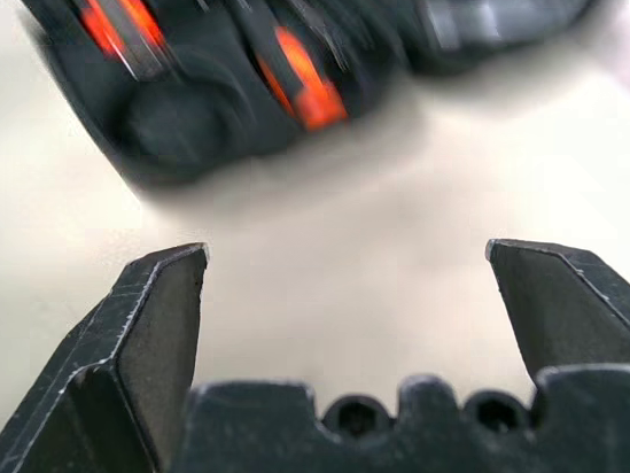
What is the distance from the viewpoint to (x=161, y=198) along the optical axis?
186 millimetres

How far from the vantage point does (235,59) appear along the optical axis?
0.20 m

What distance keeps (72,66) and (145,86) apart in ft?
0.10

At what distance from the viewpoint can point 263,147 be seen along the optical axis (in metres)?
0.18

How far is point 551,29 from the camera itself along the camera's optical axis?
23.5cm

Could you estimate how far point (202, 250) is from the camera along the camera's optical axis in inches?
4.07

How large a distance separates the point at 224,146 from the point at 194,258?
0.09 m

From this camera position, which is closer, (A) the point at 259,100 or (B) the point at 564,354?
(B) the point at 564,354

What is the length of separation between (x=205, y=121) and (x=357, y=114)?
6.5 centimetres

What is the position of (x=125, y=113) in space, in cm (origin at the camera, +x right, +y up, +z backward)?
(-7.8, 5.1, -18.8)

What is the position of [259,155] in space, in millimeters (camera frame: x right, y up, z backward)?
(-24, 36, -202)

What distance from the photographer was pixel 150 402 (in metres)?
0.07

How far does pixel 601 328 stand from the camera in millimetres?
66

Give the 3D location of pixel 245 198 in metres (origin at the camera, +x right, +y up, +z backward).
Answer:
(-0.029, 0.016, -0.189)

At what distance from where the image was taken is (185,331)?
0.09m

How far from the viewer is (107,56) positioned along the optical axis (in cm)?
20.0

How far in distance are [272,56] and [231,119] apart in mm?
40

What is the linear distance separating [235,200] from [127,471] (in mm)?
134

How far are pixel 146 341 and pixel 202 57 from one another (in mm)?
171

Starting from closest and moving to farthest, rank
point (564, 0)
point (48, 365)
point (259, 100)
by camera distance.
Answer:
point (48, 365)
point (259, 100)
point (564, 0)

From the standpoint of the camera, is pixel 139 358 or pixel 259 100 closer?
pixel 139 358

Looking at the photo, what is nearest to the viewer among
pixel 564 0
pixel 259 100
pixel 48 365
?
pixel 48 365

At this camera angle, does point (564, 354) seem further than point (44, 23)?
No
